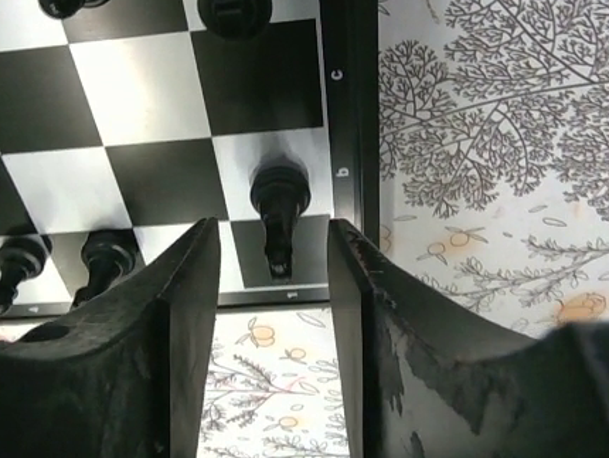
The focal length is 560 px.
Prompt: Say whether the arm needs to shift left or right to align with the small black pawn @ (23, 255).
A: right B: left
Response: B

